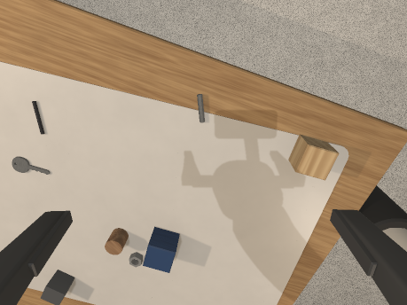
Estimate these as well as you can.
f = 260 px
The key within 800mm of the fingers' ends?
Yes.

What move in the gripper's own frame would carry the fingertips to the cylinder?
121mm left, 229mm down, 212mm forward.

Tell me how to nudge the arm so it's aiming right at the nut.
99mm left, 291mm down.

In 3D, how far are the fingertips from the driver bit at pixel (200, 107)?
237mm.

Can you confirm the cube at pixel (313, 157) lies to the right of the end effector?
Yes.

Checking: how far is the nut from my camera right now?
420mm.

What is the forward (approach-axis) distance from the jaw tips to the cube at pixel (313, 157)?
191mm.

